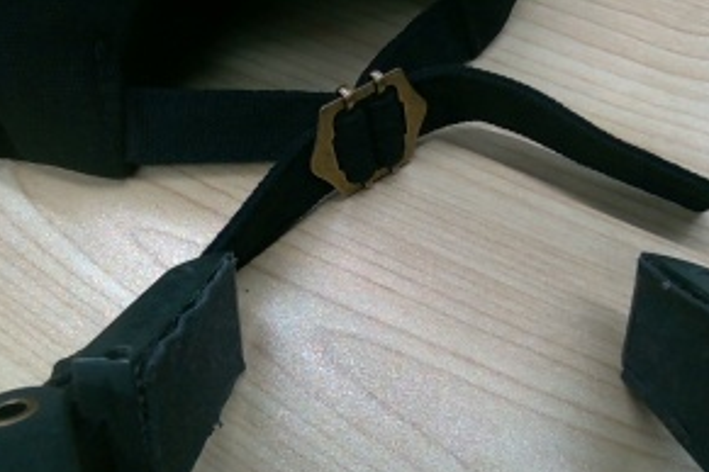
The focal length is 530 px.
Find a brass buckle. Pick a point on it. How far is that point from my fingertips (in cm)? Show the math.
Where the fingertips would meet: at (428, 281), depth ~ 11.2 cm
Brass buckle: at (327, 171), depth ~ 11.8 cm
Ahead = object depth - fingertip depth = 11.8 - 11.2 = 0.6 cm
Right of the fingertips ~ -2.2 cm
Down from the fingertips ~ -2.4 cm
Total distance = sqrt(ahead**2 + right**2 + down**2) = sqrt(0.6**2 + (-2.2)**2 + (-2.4)**2) = 3.3 cm
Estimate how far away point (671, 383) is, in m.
0.08
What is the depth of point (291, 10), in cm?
15.8
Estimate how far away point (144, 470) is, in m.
0.06
